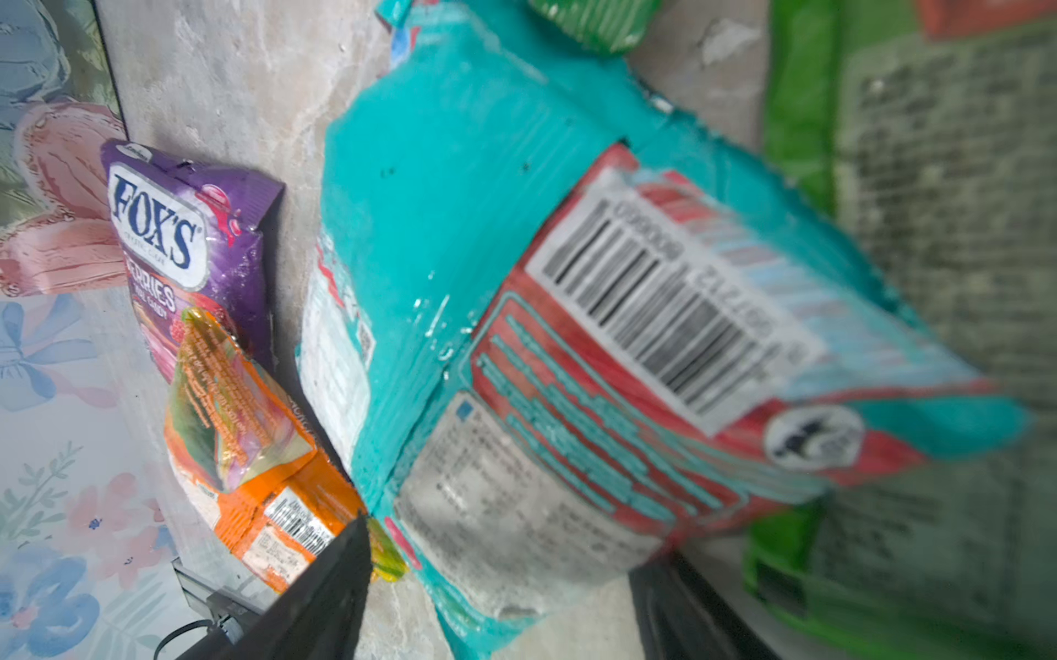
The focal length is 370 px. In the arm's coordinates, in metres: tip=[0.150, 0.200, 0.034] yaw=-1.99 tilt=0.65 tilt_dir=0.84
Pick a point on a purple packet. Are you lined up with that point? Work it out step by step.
Purple packet: pixel (189, 209)
Spot straight below the gripper: (496, 541)
Offset right in the image ≈ -0.158 m
Offset up in the image ≈ 0.077 m
Image right, in the arm's axes = (cos(yaw), sin(yaw)) = (cos(-1.99), sin(-1.99)) = (-0.407, -0.913)
Image up, in the arm's axes = (-sin(yaw), cos(yaw)) = (0.913, -0.407)
Move = offset right × image right + offset up × image up = -0.158 × (-0.407, -0.913) + 0.077 × (0.913, -0.407) = (0.135, 0.113) m
New position = tip + move = (0.150, 0.200) + (0.135, 0.113) = (0.285, 0.313) m
Distance to move = √(0.135² + 0.113²) = 0.176 m
Lined up (within 0.02 m)? 0.176 ≥ 0.02, so no
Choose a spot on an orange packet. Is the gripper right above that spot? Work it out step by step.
Orange packet: pixel (266, 489)
Spot straight below the gripper: (496, 541)
Offset right in the image ≈ -0.093 m
Offset up in the image ≈ -0.017 m, ignoring height (the point only appears above the landing spot because of the viewpoint)
Image right, in the arm's axes = (cos(yaw), sin(yaw)) = (cos(-1.99), sin(-1.99)) = (-0.407, -0.913)
Image up, in the arm's axes = (-sin(yaw), cos(yaw)) = (0.913, -0.407)
Move = offset right × image right + offset up × image up = -0.093 × (-0.407, -0.913) + (-0.017) × (0.913, -0.407) = (0.022, 0.092) m
New position = tip + move = (0.150, 0.200) + (0.022, 0.092) = (0.172, 0.292) m
Distance to move = √(0.022² + 0.092²) = 0.095 m
Lined up (within 0.02 m)? 0.095 ≥ 0.02, so no
